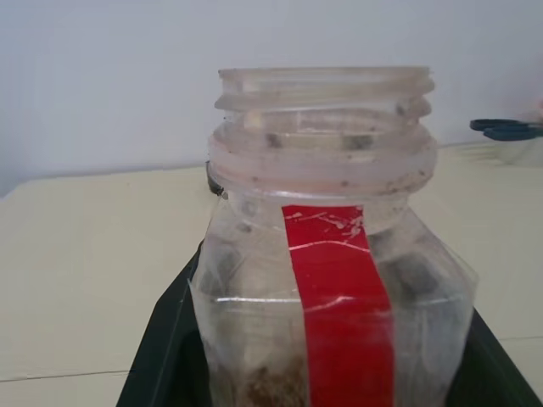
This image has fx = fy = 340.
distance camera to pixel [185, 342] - 6cm
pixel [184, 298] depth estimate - 7cm
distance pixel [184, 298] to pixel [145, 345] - 1cm
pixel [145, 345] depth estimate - 6cm
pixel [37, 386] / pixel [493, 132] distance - 59cm
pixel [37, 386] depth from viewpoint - 25cm
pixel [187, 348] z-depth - 6cm
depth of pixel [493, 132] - 47cm
